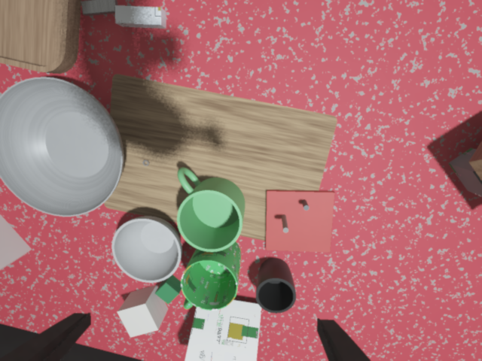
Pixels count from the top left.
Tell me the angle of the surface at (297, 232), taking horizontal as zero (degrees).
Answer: 0 degrees
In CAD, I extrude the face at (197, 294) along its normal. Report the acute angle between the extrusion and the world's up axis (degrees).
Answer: 89 degrees
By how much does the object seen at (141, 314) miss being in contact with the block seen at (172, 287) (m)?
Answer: 0.01 m
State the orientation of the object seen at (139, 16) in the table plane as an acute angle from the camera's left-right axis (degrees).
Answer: 3 degrees
